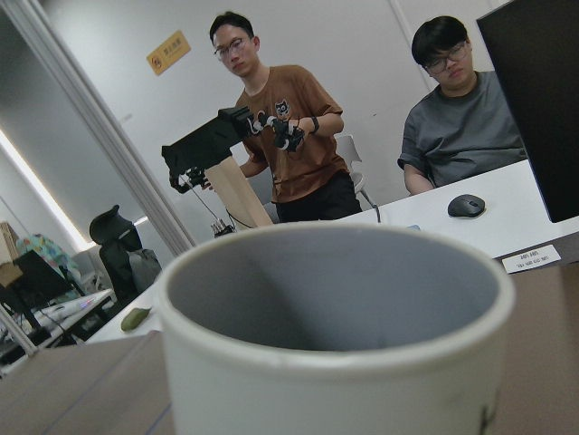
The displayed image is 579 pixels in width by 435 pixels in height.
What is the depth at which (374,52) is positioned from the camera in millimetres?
2422

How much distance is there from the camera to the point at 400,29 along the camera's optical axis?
7.596 ft

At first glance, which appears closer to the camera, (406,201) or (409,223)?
(409,223)

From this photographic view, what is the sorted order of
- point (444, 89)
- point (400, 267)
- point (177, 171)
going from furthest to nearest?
point (177, 171) > point (444, 89) > point (400, 267)

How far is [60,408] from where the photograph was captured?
104.8cm

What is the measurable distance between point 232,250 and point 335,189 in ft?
5.682

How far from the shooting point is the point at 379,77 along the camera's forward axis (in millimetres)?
2473

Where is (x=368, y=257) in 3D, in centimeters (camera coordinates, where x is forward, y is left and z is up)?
(13.7, -2.6, -1.4)

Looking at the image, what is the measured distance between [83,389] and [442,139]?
4.593 ft

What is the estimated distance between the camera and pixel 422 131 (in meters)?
1.624

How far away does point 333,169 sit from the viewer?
6.193 ft

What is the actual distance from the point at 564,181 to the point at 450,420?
2.057 feet

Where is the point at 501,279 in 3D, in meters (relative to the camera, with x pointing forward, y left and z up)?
(0.102, -0.051, -0.015)

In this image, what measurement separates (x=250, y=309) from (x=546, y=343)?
47.2 centimetres

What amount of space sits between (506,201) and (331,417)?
1093 mm

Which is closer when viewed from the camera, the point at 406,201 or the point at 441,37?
the point at 406,201

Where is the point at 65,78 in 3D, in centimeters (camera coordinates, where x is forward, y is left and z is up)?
(82.5, 44.5, 27.2)

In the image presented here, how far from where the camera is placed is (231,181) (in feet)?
5.276

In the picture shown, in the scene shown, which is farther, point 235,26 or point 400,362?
point 235,26

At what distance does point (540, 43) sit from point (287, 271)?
54.7 centimetres

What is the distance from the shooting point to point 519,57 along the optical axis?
0.533 metres

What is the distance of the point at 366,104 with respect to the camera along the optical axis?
101.28 inches

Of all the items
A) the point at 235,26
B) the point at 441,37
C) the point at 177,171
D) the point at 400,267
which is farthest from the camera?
the point at 235,26
